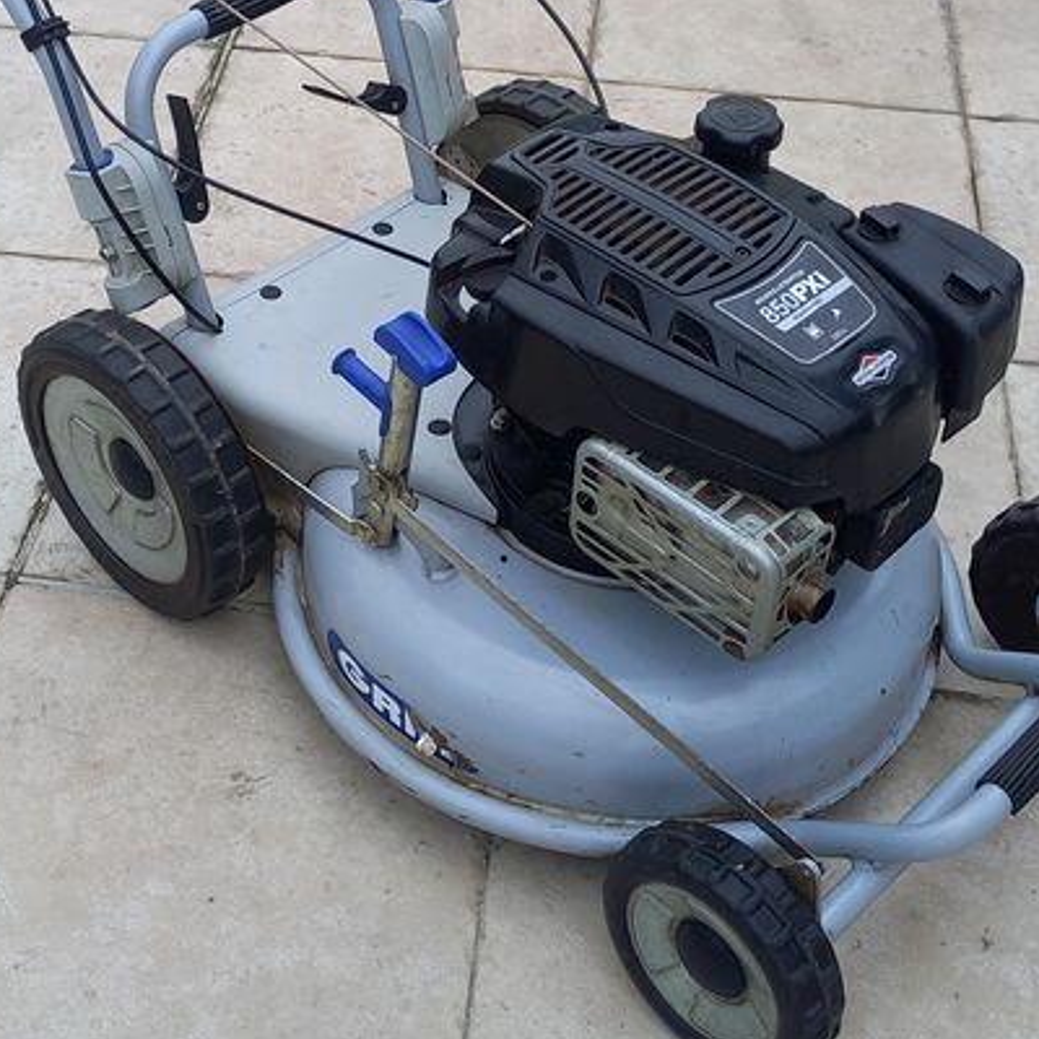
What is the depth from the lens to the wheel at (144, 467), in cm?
159.0
